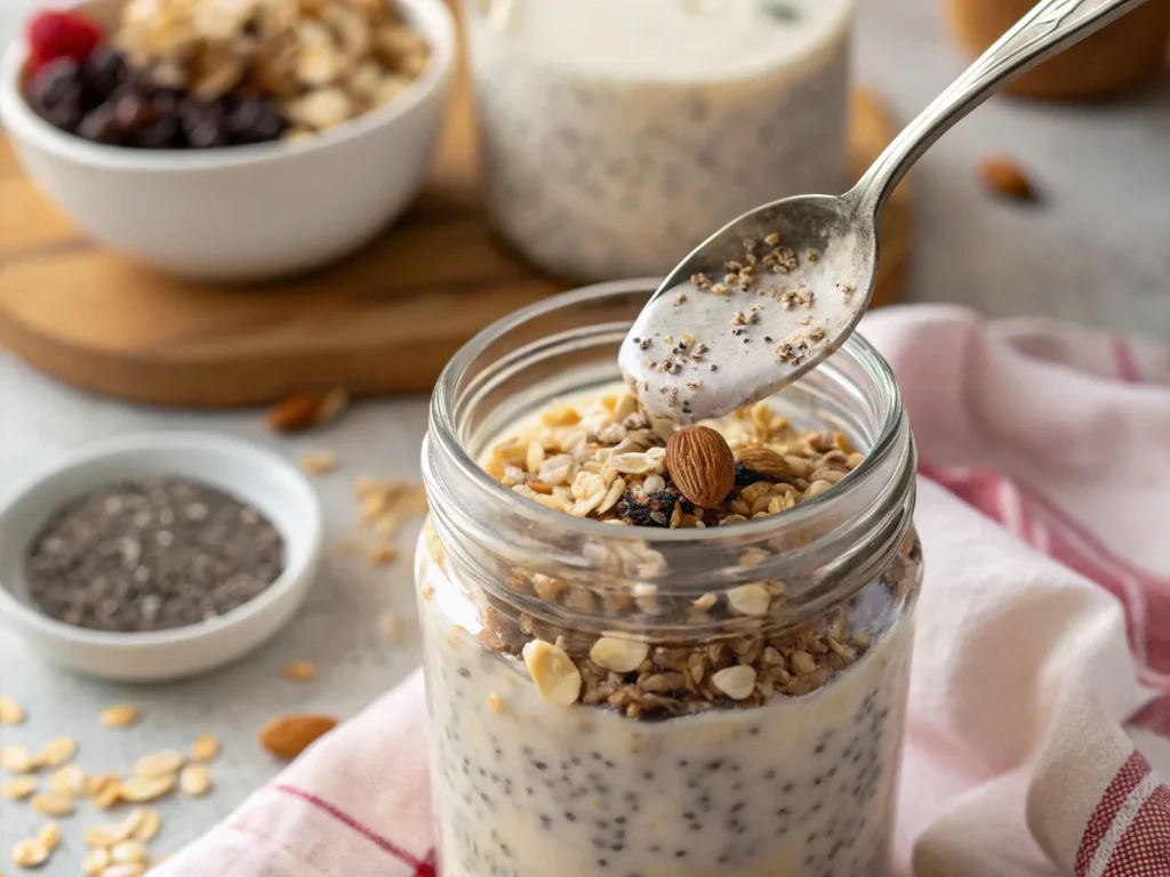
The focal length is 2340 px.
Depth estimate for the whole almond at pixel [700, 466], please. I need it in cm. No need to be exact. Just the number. 39
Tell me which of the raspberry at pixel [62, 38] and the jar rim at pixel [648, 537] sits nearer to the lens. jar rim
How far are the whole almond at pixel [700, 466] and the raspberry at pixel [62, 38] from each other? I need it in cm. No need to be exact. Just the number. 31
